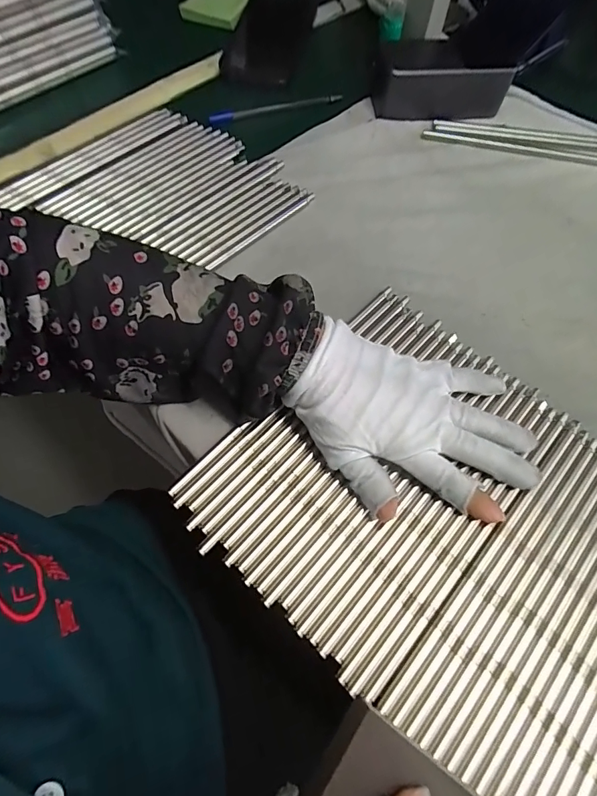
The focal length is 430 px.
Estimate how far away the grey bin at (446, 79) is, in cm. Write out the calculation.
Edge pixels: (372, 79), (514, 79)
True size across the line of sight ≈ 14.4 cm
Apparent size = 514 - 372 = 142 px
Depth = focal length · true size / apparent size = 430 · 14.4 / 142 = 43.6 cm
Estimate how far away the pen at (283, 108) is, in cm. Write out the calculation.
Edge pixels: (208, 120), (342, 98)
True size across the line of sight ≈ 13.8 cm
Apparent size = √((342 - 208)² + (120 - 98)²) = 136 px
Depth = focal length · true size / apparent size = 430 · 13.8 / 136 = 43.6 cm
